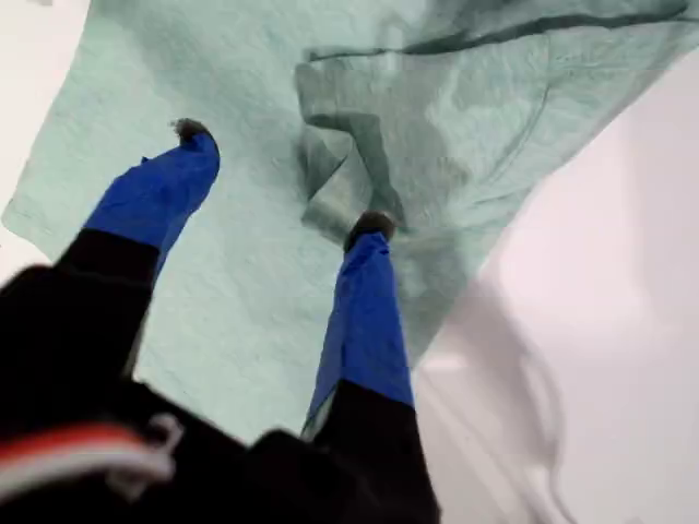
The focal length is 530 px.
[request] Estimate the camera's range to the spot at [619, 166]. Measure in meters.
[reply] 0.189
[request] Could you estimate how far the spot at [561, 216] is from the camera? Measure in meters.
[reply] 0.203
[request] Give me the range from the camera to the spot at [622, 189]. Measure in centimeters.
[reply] 19.2
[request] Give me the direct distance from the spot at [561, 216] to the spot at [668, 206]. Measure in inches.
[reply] 1.4
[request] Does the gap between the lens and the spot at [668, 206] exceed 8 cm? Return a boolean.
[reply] true
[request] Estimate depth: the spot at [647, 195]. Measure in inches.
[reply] 7.5
